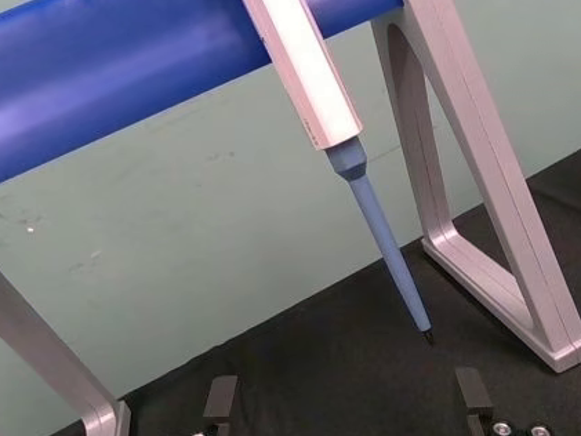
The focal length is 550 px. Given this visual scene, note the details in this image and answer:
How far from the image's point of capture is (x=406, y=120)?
1.066 ft

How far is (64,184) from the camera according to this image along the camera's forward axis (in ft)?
2.064

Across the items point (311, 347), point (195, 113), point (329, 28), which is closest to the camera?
point (329, 28)

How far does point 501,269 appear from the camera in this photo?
34.0 centimetres

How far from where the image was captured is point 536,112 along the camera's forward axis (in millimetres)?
739

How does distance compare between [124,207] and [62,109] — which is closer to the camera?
[62,109]

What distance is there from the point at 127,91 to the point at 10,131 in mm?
56

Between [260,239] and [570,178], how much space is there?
39.7 centimetres

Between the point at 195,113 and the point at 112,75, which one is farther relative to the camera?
the point at 195,113

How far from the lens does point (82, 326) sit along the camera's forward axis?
690 millimetres

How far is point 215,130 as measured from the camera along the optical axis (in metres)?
0.648

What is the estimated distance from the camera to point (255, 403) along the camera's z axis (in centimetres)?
35.4

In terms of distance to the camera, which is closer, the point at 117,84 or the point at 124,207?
the point at 117,84

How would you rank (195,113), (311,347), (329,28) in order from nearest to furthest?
(329,28)
(311,347)
(195,113)

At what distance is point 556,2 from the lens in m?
0.696

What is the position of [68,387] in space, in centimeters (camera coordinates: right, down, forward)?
(-14.5, 11.0, 37.3)

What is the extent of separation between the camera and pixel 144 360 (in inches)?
28.32

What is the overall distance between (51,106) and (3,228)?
1.430ft

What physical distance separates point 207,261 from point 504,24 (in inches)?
19.38

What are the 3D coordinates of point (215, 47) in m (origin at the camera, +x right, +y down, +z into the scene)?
(-0.036, -0.082, 0.261)

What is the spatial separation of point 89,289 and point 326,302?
14.79 inches

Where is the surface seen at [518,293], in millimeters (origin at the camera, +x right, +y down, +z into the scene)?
(132, 44, 313)

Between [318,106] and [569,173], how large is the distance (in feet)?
0.885
